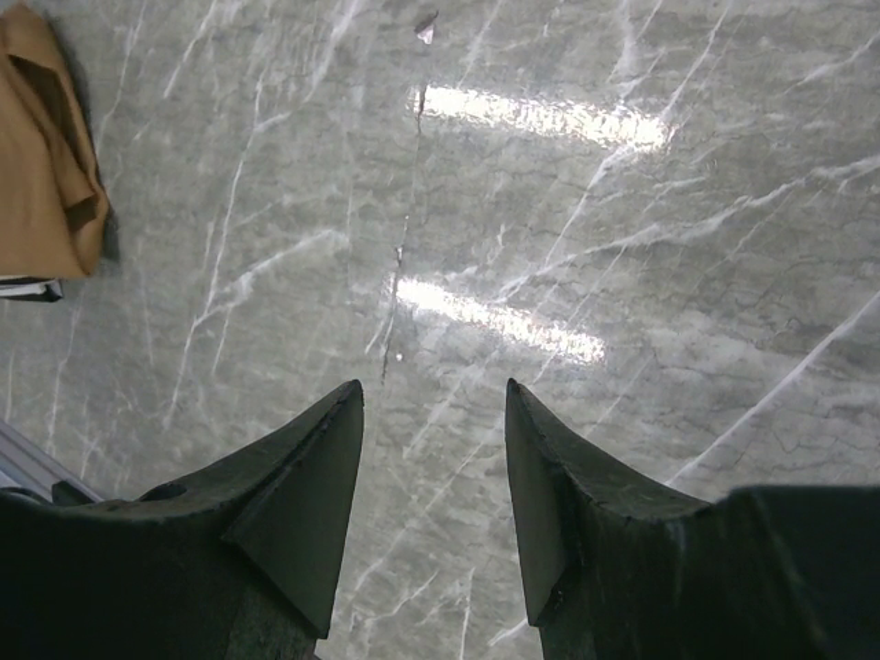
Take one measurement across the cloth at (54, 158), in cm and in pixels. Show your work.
Real size ~ 16.5 cm
Edges: (54, 39), (54, 277)
Size in pixels = 277 - 39 = 238 px
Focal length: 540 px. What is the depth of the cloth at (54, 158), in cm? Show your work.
Depth = focal length * real size / size in pixels = 540 * 16.5 / 238 = 37.4 cm
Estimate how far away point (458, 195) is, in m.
0.256
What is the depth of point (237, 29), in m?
0.300
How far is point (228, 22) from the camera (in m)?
0.302
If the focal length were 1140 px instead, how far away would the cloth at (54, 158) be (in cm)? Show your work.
Depth = focal length * real size / size in pixels = 1140 * 16.5 / 238 = 79.0 cm
